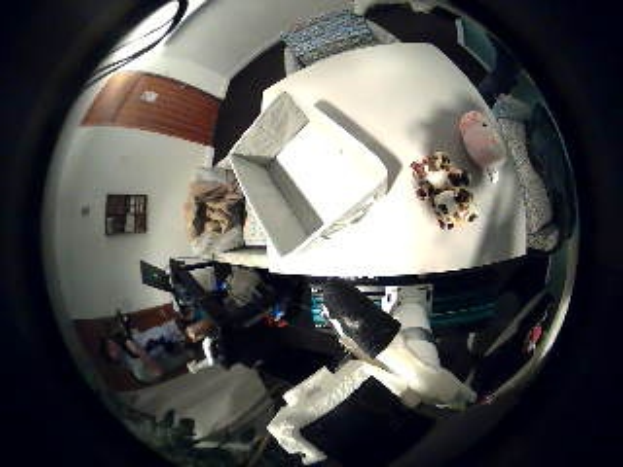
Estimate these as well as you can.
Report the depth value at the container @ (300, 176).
Looking through the camera, the container @ (300, 176) is about 0.413 m away.
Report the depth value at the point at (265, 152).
Looking through the camera, the point at (265, 152) is about 0.406 m away.
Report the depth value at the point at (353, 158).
Looking through the camera, the point at (353, 158) is about 0.328 m away.
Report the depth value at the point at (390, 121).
Looking through the camera, the point at (390, 121) is about 0.293 m away.
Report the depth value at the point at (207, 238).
Looking through the camera, the point at (207, 238) is about 0.857 m away.
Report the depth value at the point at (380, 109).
Looking through the camera, the point at (380, 109) is about 0.300 m away.
